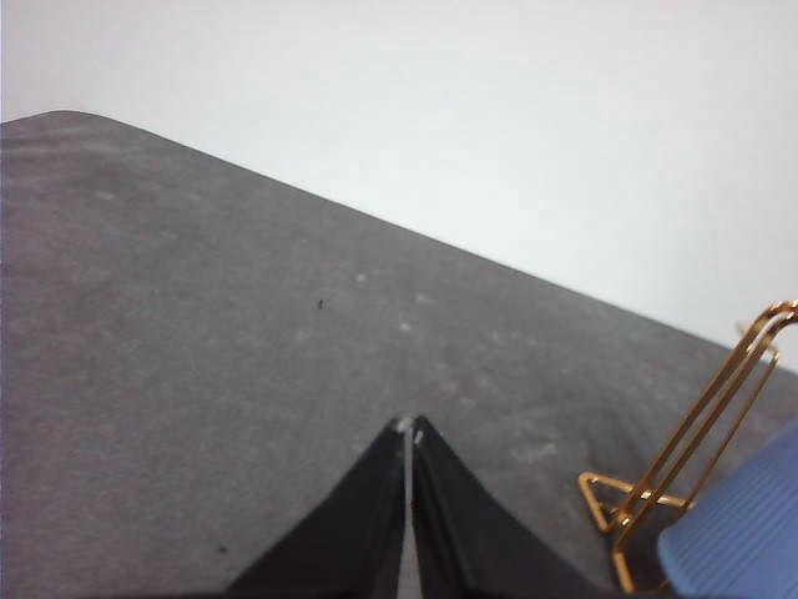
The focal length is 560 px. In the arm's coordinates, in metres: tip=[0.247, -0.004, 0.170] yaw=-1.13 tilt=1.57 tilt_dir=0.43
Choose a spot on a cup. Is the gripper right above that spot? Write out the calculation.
Cup: pixel (743, 535)
Spot straight below the gripper: below the image
Error right in the image: about 0.188 m
Error up in the image: about 0.100 m
Image right, in the arm's axes = (cos(yaw), sin(yaw)) = (cos(-1.13), sin(-1.13)) = (0.427, -0.904)
Image up, in the arm's axes = (-sin(yaw), cos(yaw)) = (0.904, 0.427)
Move = error right * image right + error up * image up = 0.188 * (0.427, -0.904) + 0.100 * (0.904, 0.427) = (0.171, -0.127) m
Target = tip + move = (0.247, -0.004) + (0.171, -0.127) = (0.418, -0.131) m
Distance to move = sqrt(0.171^2 + (-0.127)^2) = 0.213 m
Lined up (within 0.02 m)? 0.213 >= 0.02, so no
